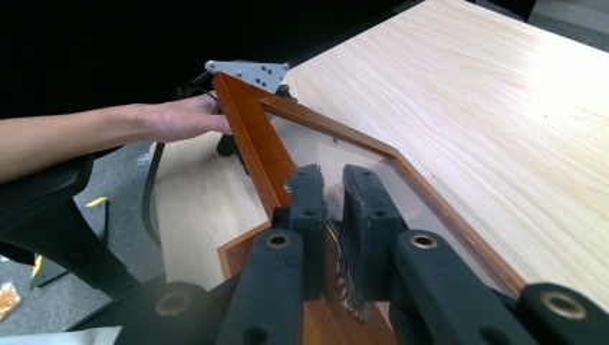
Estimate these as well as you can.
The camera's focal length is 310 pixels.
The spot at (134, 138) closer than 600 mm to the lens?
=> yes
closer to camera: the spot at (431, 134) or the spot at (223, 33)? Reply in plain English.
=> Closer: the spot at (431, 134)
I need to know if the spot at (32, 26) is closer than 300 mm to the camera.
=> no
How far away from the viewer does the spot at (45, 164) sit? A rough figure will do. Reply in plain English.
=> Close to 383 mm.
Identify the one closer to the camera: the spot at (142, 186) or the spot at (29, 33). Reply in plain English.
=> The spot at (29, 33) is the nearer one.
How far would I have to move to get from the spot at (223, 33) to the spot at (45, 164) in a straight line? A rough figure will do. Reply in plain English.
=> Somewhere around 534 mm.
